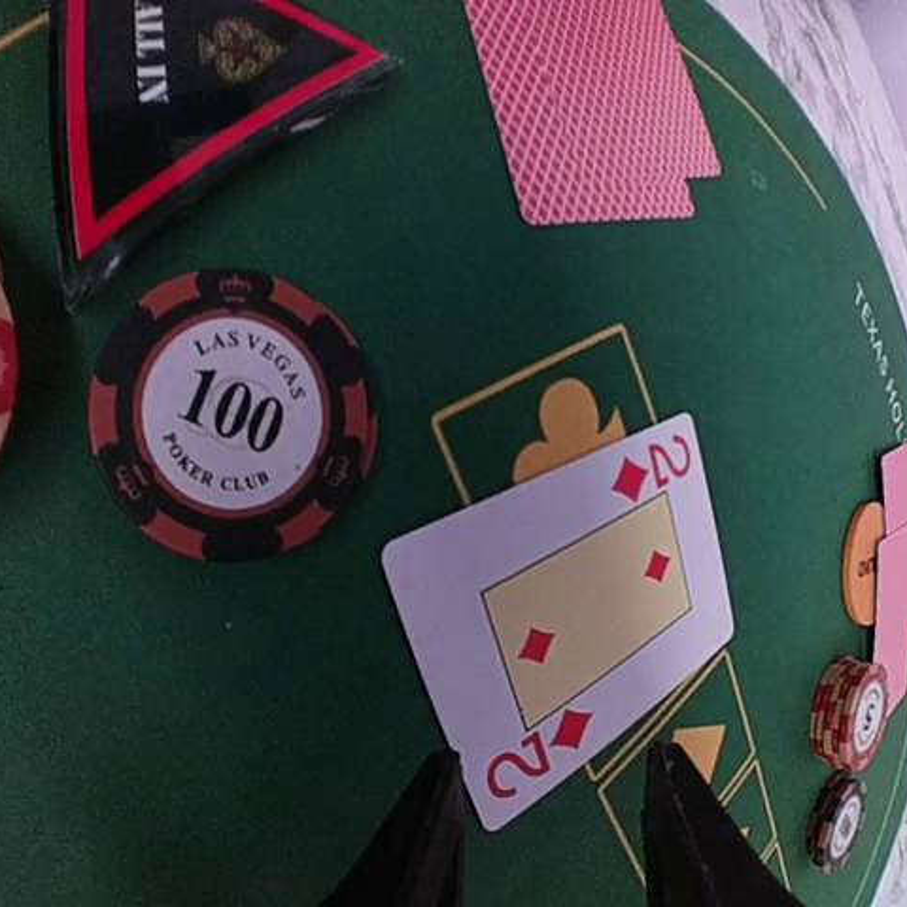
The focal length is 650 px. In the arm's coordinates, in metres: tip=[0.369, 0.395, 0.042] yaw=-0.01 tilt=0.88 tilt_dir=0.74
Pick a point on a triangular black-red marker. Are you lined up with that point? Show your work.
Triangular black-red marker: at (169, 95)
Spot straight below the gripper: (469, 740)
Error right in the image ~ -0.062 m
Error up in the image ~ 0.099 m
Image right, in the arm's axes = (cos(yaw), sin(yaw)) = (cos(-0.01), sin(-0.01)) = (1.000, -0.010)
Image up, in the arm's axes = (-sin(yaw), cos(yaw)) = (0.010, 1.000)
Move = error right * image right + error up * image up = -0.062 * (1.000, -0.010) + 0.099 * (0.010, 1.000) = (-0.061, 0.100) m
Target = tip + move = (0.369, 0.395) + (-0.061, 0.100) = (0.308, 0.495) m
Distance to move = sqrt((-0.061)**2 + 0.100**2) = 0.117 m
Lined up (within 0.02 m)? 0.117 >= 0.02, so no
